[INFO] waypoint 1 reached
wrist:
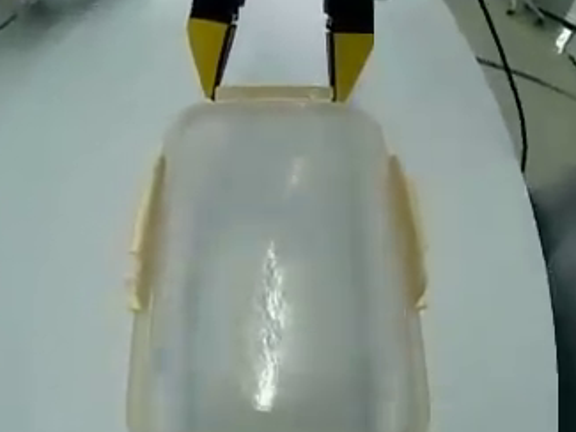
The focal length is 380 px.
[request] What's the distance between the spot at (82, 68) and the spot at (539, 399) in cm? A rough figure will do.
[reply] Close to 53 centimeters.
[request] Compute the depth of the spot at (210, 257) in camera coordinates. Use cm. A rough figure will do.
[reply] Around 17 centimeters.
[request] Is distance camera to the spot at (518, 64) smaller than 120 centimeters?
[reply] no
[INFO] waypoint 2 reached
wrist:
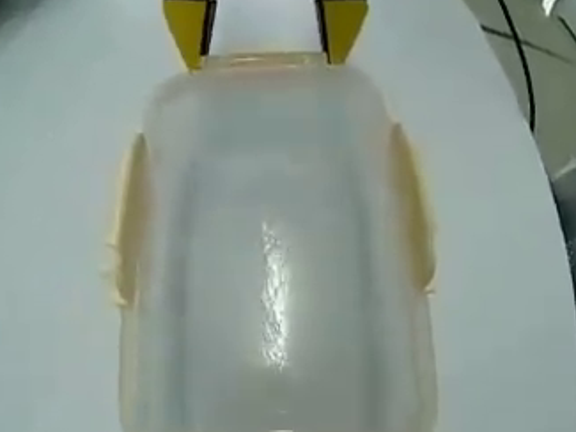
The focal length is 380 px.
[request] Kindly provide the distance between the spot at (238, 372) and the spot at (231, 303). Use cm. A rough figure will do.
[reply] That's roughly 4 centimeters.
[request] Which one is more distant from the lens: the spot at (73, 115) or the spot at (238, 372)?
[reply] Farther: the spot at (73, 115)
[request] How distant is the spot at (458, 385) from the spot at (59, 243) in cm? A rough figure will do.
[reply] My estimate is 25 centimeters.
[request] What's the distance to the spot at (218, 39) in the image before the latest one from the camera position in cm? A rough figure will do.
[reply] The spot at (218, 39) in the image before the latest one sits about 18 centimeters away.
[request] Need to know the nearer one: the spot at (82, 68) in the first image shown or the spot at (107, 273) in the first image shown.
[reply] The spot at (107, 273) in the first image shown is nearer.
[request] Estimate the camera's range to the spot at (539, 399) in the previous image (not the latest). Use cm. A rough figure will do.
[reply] It's 18 centimeters away.
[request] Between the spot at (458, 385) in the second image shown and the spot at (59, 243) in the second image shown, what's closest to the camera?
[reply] The spot at (458, 385) in the second image shown is closer to the camera.
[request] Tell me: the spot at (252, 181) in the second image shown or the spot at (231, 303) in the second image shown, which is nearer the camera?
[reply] Should be the spot at (231, 303) in the second image shown.
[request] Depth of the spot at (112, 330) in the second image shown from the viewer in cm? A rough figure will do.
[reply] 18 centimeters from the camera.
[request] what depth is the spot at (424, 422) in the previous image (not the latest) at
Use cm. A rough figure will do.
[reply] Close to 18 centimeters.
